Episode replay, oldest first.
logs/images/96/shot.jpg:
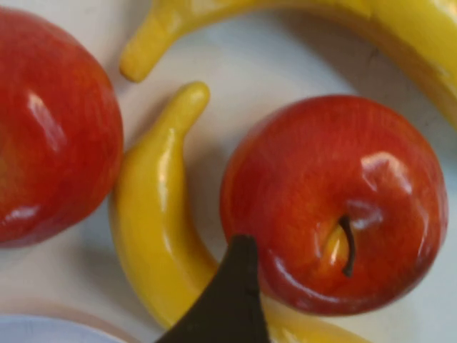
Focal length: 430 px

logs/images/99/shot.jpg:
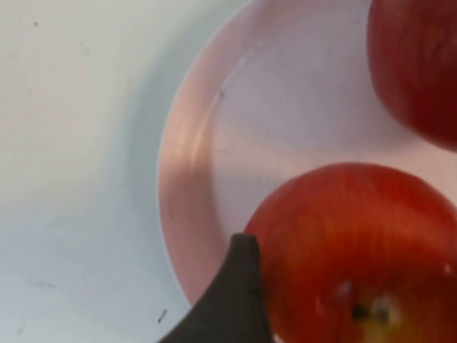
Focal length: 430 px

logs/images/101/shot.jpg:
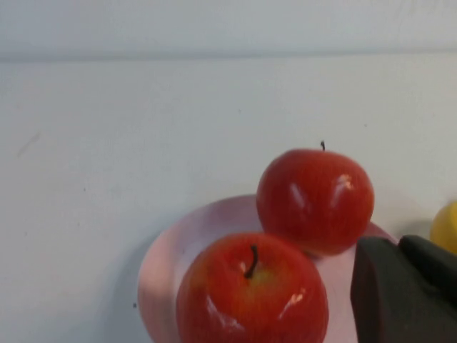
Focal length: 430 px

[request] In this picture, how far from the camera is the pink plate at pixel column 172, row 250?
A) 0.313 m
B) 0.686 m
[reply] A
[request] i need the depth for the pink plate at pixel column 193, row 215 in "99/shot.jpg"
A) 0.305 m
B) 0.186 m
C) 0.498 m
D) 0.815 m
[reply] B
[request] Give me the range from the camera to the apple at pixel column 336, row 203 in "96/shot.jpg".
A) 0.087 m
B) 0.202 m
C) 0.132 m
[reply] C
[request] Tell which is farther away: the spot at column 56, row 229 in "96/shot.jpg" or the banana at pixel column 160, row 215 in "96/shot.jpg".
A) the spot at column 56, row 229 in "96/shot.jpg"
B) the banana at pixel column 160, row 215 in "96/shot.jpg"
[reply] B
